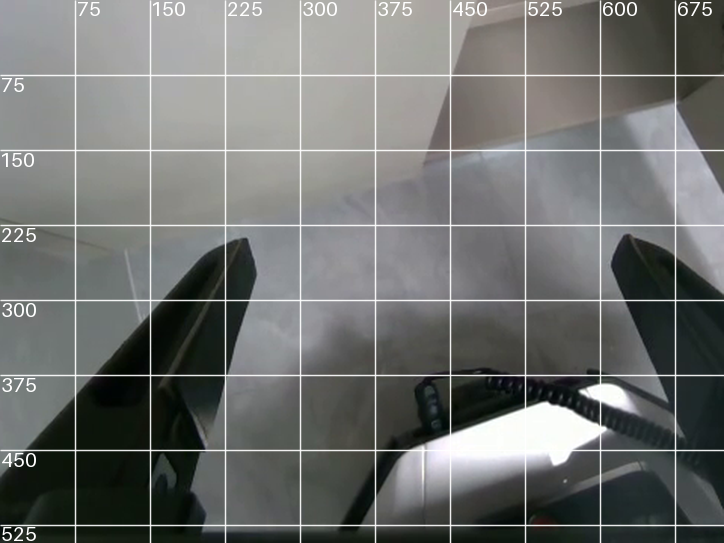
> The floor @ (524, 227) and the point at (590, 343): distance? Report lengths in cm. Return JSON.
{"answer_cm": 20.8}
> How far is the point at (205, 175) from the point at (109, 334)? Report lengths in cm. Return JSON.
{"answer_cm": 30.0}
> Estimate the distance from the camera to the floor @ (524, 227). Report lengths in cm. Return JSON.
{"answer_cm": 74.1}
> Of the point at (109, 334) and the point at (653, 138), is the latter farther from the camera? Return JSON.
{"answer": true}
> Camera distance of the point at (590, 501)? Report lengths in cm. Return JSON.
{"answer_cm": 49.7}
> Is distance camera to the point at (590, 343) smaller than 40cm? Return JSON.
{"answer": false}
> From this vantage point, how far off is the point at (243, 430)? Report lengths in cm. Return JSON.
{"answer_cm": 72.2}
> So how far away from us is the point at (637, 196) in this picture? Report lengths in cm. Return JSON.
{"answer_cm": 74.5}
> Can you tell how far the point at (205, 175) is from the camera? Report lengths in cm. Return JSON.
{"answer_cm": 47.5}
